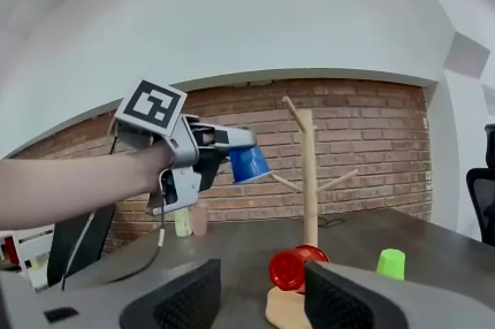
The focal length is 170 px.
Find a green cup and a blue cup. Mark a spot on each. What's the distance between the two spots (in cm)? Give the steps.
Green cup: at (391, 260), depth ≈ 25.8 cm
Blue cup: at (249, 162), depth ≈ 27.5 cm
Gap in the image plane ≈ 31.7 cm
Depth gap = 27.5 - 25.8 = 1.7 cm
Straight-line distance = √(gap in the image plane² + depth gap²) = √(31.7² + 1.7²) = 31.7 cm
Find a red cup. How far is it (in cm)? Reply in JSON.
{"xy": [287, 265], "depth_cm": 19.0}
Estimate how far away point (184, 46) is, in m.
0.681
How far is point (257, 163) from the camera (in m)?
0.276
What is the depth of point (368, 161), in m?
0.799
